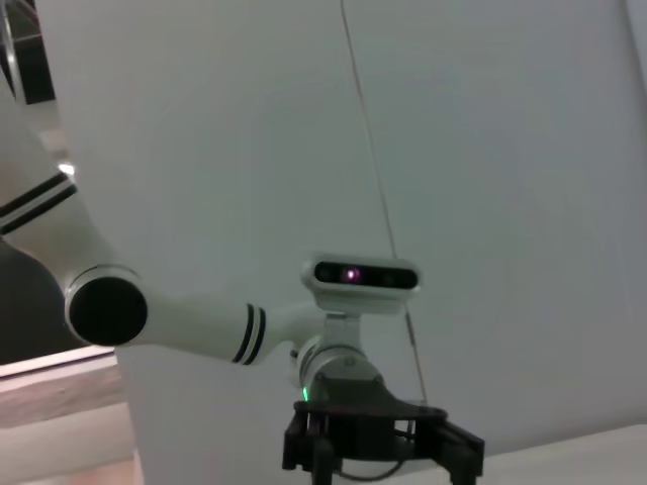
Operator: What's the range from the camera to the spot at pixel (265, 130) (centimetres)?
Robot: Roughly 82.5cm
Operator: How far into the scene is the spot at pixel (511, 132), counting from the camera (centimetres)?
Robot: Roughly 81.5cm
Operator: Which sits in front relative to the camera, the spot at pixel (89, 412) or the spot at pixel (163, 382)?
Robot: The spot at pixel (163, 382)
